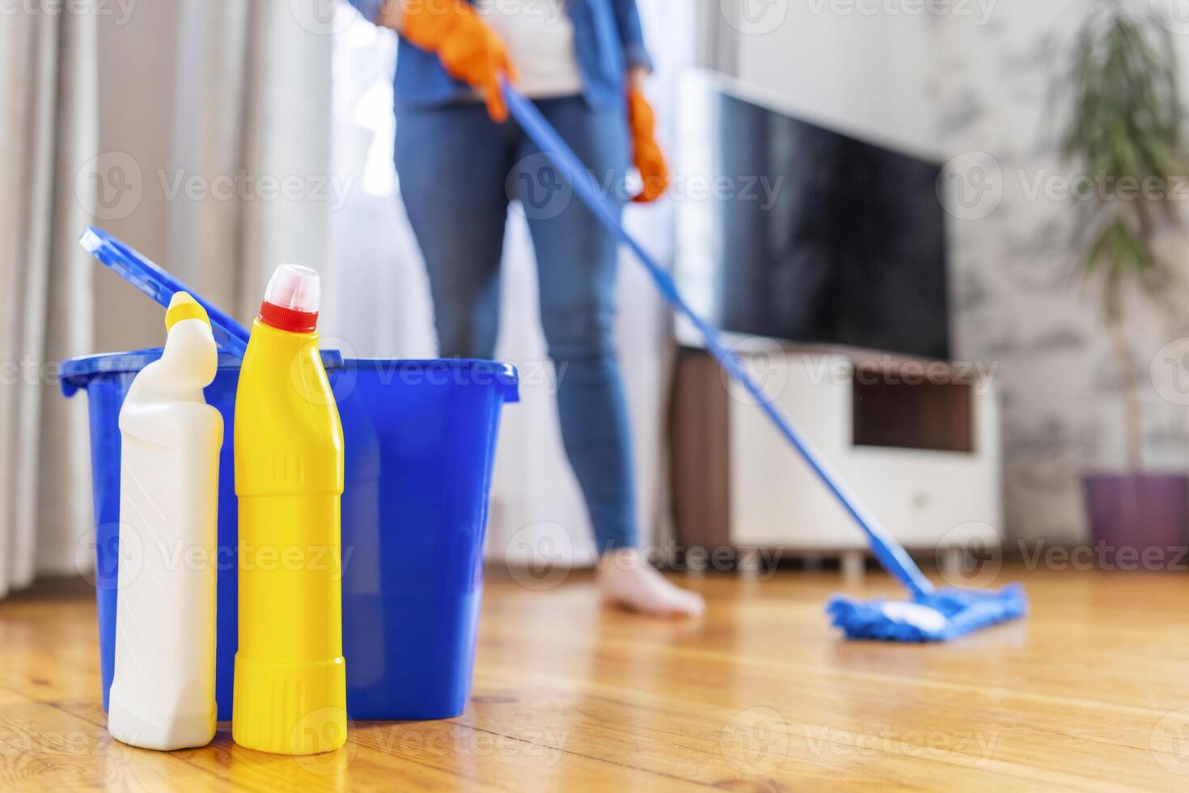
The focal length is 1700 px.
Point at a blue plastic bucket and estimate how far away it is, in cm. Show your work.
Pixel: (381, 519)
Endpoints: (63, 392), (480, 562)
Size in pixels = √((480 − 63)² + (562 − 392)²) = 450 px
Real size ≈ 29.2 cm
Depth = focal length × real size ÷ size in pixels = 1700 × 29.2 ÷ 450 = 110.3 cm
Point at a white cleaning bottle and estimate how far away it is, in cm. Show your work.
Pixel: (168, 542)
Endpoints: (161, 745), (179, 293)
Size in pixels = √((179 − 161)² + (745 − 293)²) = 452 px
Real size ≈ 27.4 cm
Depth = focal length × real size ÷ size in pixels = 1700 × 27.4 ÷ 452 = 103.1 cm
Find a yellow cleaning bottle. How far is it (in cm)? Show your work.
Pixel: (289, 532)
Endpoints: (285, 264), (289, 752)
Size in pixels = √((289 − 285)² + (752 − 264)²) = 488 px
Real size ≈ 29.3 cm
Depth = focal length × real size ÷ size in pixels = 1700 × 29.3 ÷ 488 = 102.1 cm
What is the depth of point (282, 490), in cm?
101.8
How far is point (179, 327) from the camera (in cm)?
103.5
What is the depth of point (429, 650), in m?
1.107
